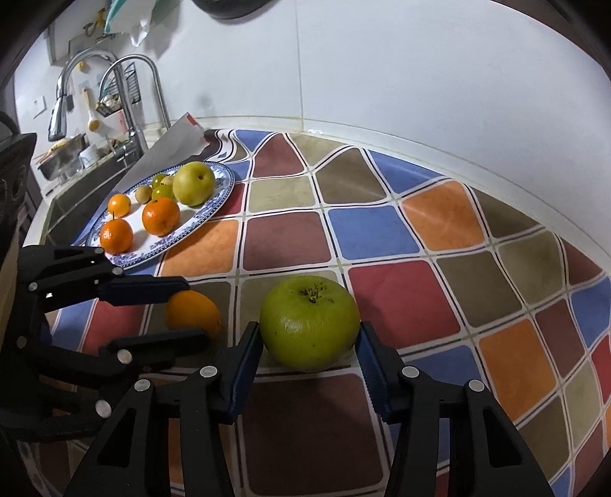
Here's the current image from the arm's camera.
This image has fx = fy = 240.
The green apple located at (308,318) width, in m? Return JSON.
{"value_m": 0.047}
